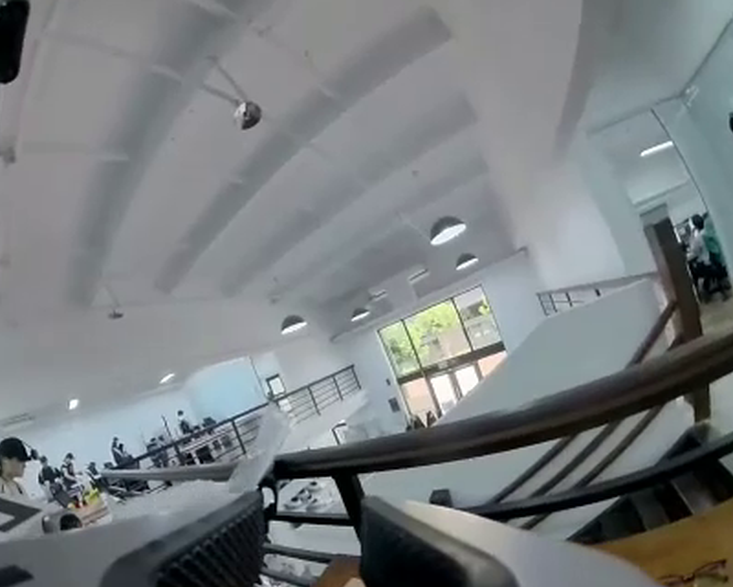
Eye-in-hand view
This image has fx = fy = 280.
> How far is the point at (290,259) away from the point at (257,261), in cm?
Around 63.6 centimetres
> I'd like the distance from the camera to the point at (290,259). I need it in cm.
Around 531.6 centimetres
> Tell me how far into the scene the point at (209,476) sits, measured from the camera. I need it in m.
Around 0.888 metres
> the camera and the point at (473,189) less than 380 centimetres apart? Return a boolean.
False
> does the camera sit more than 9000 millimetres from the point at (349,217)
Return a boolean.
False
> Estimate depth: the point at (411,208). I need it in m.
Around 5.616 metres
